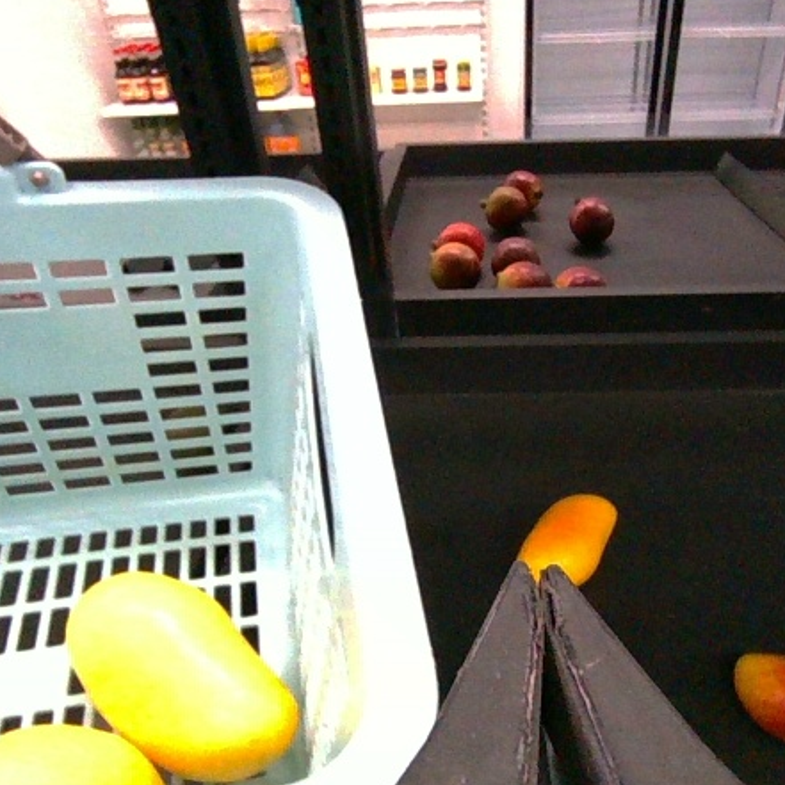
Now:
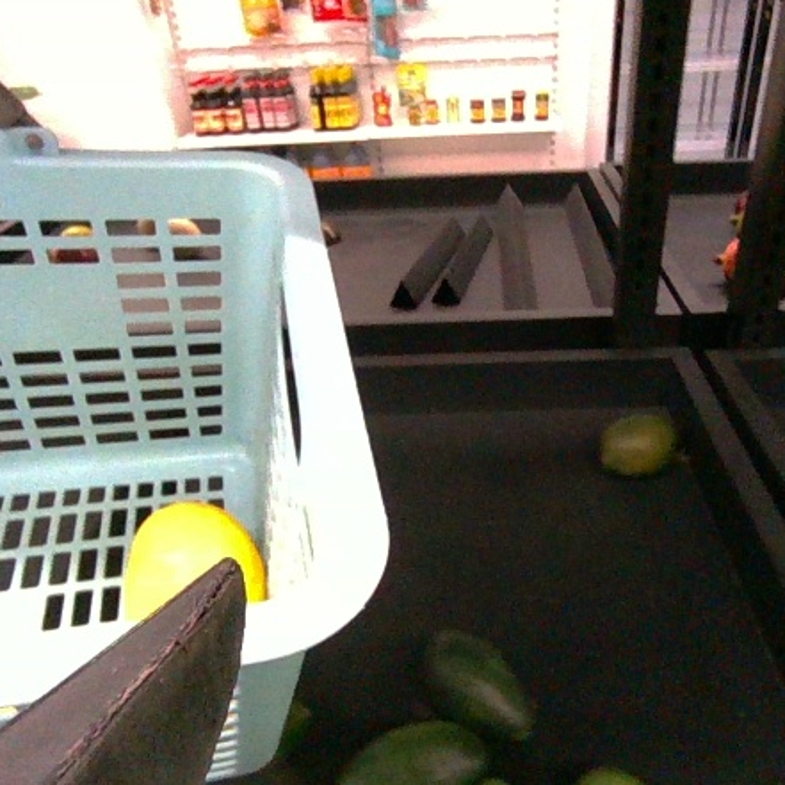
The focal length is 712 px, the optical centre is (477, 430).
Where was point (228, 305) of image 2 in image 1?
[255, 340]
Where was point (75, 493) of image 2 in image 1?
[101, 537]
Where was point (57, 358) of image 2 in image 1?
[76, 401]
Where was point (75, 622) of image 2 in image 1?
hidden
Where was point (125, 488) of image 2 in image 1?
[152, 530]
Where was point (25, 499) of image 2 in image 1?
[50, 544]
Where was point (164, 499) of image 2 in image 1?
[192, 542]
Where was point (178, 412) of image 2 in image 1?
[206, 450]
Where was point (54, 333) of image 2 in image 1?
[71, 376]
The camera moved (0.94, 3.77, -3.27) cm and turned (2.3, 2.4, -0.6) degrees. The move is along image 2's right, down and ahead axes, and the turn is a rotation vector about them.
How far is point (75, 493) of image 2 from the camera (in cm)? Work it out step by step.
Same point in image 1: (101, 537)
Lens distortion: small
Corrected for the turn = (101, 537) rotated by (-2.3, -2.4, 0.6) degrees = (58, 565)
Parallax in y = 565 − 493 = 72 px
Pixels from centre = 565 − 430 = 135 px
Depth = (focal length × move down − pixels from centre × move ahead) / parallax = (712 × 3.77 − 135 × (-3.27)) / 72 = (2684.24 − (-441.45)) / 72 = 3125.69 / 72 = 43.4 cm
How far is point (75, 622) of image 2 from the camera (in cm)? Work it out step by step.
Same point in image 1: hidden, so can't triangulate
Depth by eye ≈ 37.2 cm
